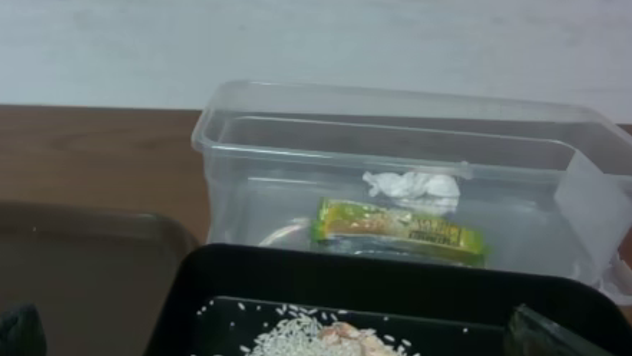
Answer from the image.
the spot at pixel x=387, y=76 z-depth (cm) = 61
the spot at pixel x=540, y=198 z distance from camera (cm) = 40
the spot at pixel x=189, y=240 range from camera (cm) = 36
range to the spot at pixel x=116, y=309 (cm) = 30
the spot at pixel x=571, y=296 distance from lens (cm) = 31
